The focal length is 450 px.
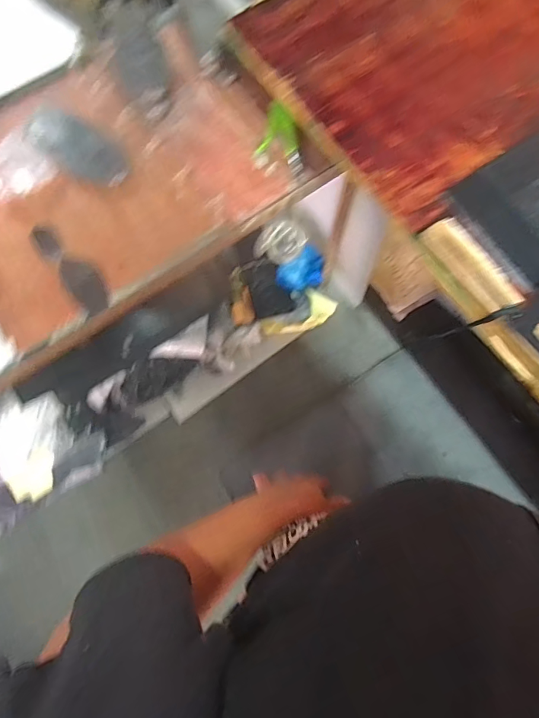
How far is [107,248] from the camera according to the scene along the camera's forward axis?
764mm

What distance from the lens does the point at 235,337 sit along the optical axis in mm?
1277

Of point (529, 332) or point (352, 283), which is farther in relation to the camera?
point (352, 283)

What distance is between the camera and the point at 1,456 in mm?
1084

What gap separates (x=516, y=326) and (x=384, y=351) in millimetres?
917

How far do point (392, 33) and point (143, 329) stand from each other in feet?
2.715

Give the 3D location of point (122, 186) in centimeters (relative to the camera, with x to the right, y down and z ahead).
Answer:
(-25.8, -30.3, 79.2)

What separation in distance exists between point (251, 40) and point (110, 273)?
409 mm

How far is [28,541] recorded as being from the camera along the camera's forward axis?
45.97 inches

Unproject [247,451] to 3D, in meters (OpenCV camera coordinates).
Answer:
(-0.065, 0.274, 1.357)

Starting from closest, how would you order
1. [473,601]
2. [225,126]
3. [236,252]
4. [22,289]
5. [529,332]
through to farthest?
1. [473,601]
2. [529,332]
3. [22,289]
4. [225,126]
5. [236,252]

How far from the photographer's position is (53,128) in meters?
0.784

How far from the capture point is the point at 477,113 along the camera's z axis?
0.588 meters

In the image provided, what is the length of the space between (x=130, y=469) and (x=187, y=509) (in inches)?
7.86

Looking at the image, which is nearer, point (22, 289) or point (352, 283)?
point (22, 289)

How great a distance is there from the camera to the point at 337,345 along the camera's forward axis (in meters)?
1.413

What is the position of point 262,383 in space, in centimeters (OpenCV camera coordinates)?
(-1.9, 7.5, 137.4)

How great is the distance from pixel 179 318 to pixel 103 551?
66.5 centimetres

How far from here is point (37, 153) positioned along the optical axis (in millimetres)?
781

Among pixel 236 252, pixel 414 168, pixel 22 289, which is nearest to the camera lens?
pixel 414 168

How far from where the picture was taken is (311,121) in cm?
58.2

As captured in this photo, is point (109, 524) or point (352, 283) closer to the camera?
point (109, 524)

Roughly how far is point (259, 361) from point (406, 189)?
2.604 ft
